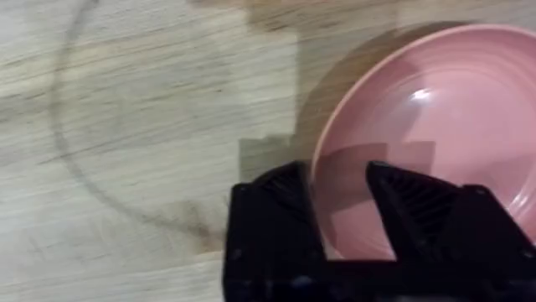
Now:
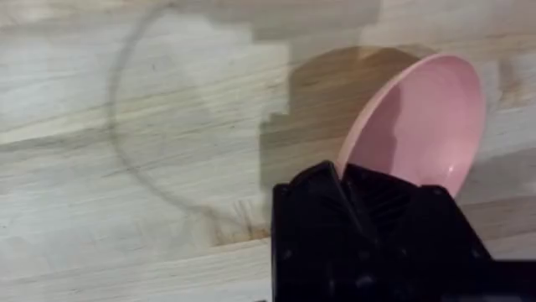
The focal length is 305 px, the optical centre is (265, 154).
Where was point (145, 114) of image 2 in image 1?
[90, 72]
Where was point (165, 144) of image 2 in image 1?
[124, 117]
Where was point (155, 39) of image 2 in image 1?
out of view
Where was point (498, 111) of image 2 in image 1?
out of view
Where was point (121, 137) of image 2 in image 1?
[59, 108]
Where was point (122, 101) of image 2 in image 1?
[55, 52]
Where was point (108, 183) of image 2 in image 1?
[49, 172]
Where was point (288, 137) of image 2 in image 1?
[300, 104]
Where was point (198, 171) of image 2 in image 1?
[173, 154]
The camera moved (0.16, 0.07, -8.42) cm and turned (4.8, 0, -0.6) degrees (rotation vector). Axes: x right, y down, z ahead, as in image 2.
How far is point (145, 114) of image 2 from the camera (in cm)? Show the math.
Same point in image 1: (90, 72)
Lens distortion: small
Corrected for the turn = (90, 72) rotated by (-4.8, 0, 0.6) degrees = (94, 97)
Shift in x = 94 - 145 = -51 px
Pixels from centre = 94 - 265 = -171 px
Depth = (focal length * move right - pixels from centre * move ahead) / shift = (305 * 0.16 - (-171) * (-8.42)) / (-51) = (48.8 - 1439.82) / (-51) = -1391.02 / (-51) = 27.3 cm
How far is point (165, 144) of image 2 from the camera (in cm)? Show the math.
Same point in image 1: (124, 117)
Lens distortion: small
Corrected for the turn = (124, 117) rotated by (-4.8, 0, 0.6) degrees = (125, 141)
Shift in x = 125 - 165 = -40 px
Pixels from centre = 125 - 265 = -140 px
Depth = (focal length * move right - pixels from centre * move ahead) / shift = (305 * 0.16 - (-140) * (-8.42)) / (-40) = (48.8 - 1178.8) / (-40) = -1130 / (-40) = 28.2 cm
